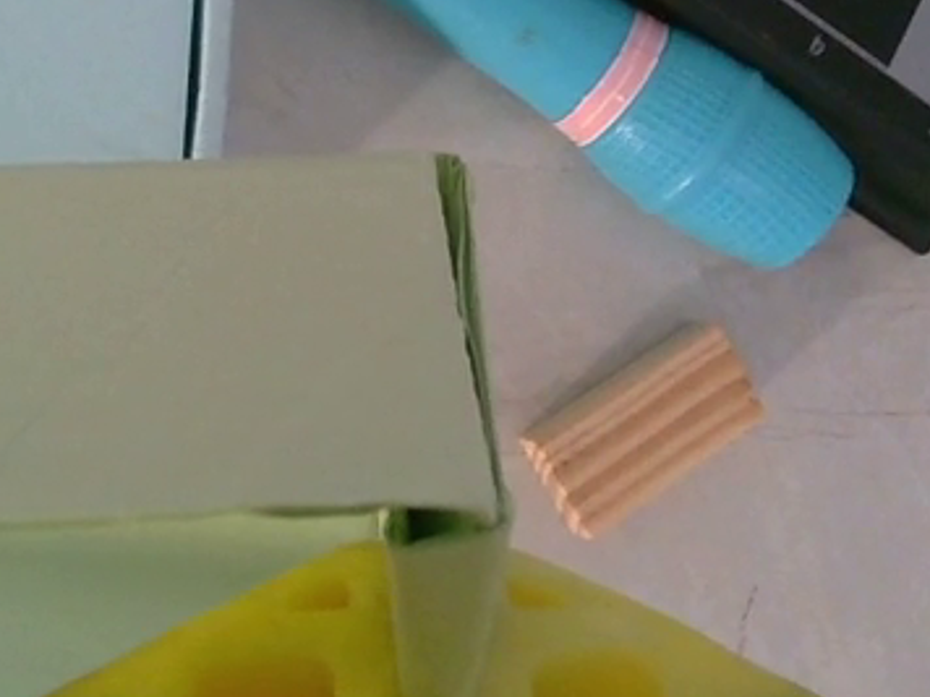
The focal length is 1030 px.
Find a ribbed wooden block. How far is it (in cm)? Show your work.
Location: (630, 437)
Endpoints: (551, 490), (742, 363)
Apparent size = sqrt((742 - 551)^2 + (490 - 363)^2) = 229 px
Actual size: about 6.2 cm
Depth = focal length * actual size / apparent size = 1030 * 6.2 / 229 = 27.9 cm
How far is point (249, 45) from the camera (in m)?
0.26
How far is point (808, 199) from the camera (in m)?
0.25
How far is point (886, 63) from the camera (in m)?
0.26
